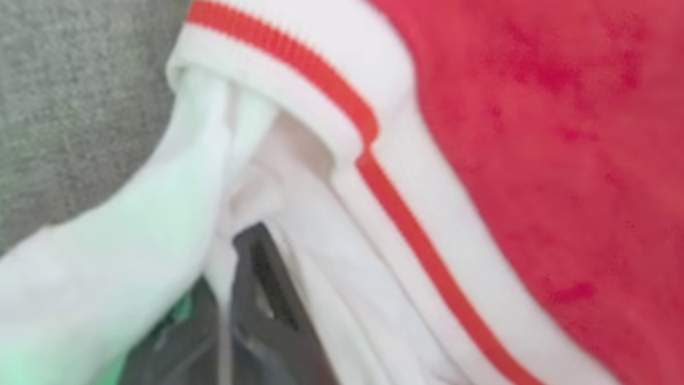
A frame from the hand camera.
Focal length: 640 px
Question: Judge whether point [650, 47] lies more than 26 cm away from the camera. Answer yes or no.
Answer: no

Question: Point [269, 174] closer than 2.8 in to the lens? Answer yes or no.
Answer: no

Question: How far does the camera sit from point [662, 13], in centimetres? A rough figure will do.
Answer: about 13 cm

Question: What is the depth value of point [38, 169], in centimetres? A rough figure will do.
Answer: about 9 cm

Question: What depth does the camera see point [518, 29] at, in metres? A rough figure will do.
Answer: about 0.12 m

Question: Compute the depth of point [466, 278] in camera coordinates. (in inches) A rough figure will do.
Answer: about 5 in

